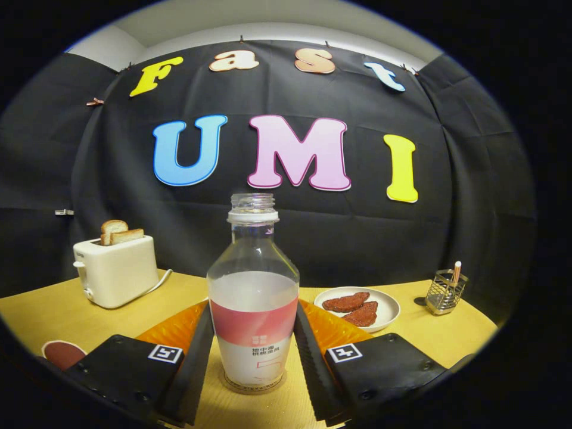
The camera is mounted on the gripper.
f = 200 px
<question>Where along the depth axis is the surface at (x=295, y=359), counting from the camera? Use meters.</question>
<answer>0.20 meters</answer>
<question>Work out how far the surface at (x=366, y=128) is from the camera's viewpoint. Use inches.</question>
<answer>24 inches</answer>
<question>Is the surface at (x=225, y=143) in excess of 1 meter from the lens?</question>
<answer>no</answer>
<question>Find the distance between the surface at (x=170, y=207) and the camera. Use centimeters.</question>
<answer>63 centimeters</answer>
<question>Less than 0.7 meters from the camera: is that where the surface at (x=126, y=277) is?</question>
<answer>yes</answer>
